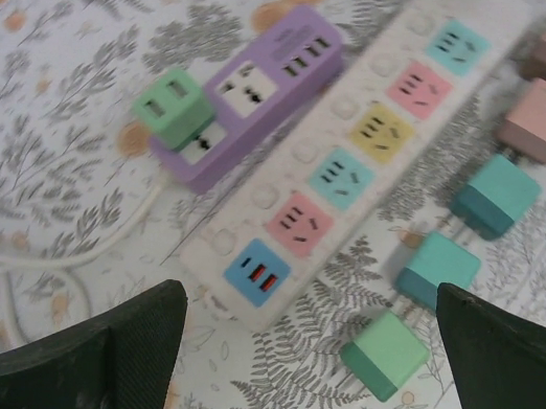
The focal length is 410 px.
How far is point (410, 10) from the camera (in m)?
0.294
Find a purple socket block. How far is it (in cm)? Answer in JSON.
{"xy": [273, 74], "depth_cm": 29.4}
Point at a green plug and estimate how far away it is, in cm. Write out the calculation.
Pixel: (174, 110)
Endpoints: (150, 131), (200, 87)
Apparent size = √((200 - 150)² + (131 - 87)²) = 67 px
Real size ≈ 4.0 cm
Distance from the camera = focal length × real size / apparent size = 410 × 4.0 / 67 = 24.5 cm
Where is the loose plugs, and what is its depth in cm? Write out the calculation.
Pixel: (385, 355)
Endpoints: (356, 337), (401, 387)
Apparent size = √((401 - 356)² + (387 - 337)²) = 67 px
Real size ≈ 4.1 cm
Distance from the camera = focal length × real size / apparent size = 410 × 4.1 / 67 = 25.1 cm
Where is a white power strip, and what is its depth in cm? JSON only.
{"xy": [341, 175], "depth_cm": 27.8}
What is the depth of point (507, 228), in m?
0.270
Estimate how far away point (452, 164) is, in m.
0.304
